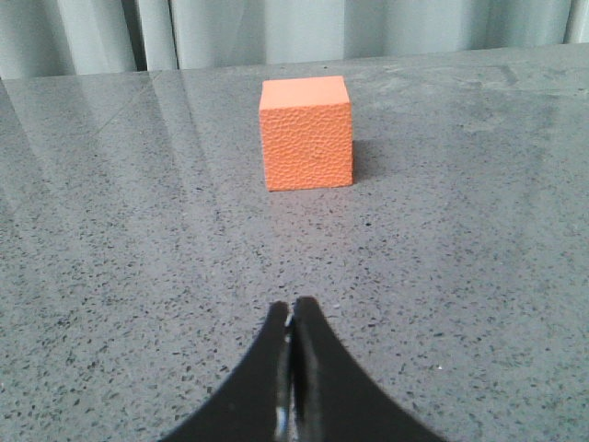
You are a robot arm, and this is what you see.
A grasp on the orange cube requires a jaw opening of about 2.3 inches.
Taking its longest dimension, the orange cube measures about 3.2 inches.
The range from the camera to the orange cube is 11.3 inches.
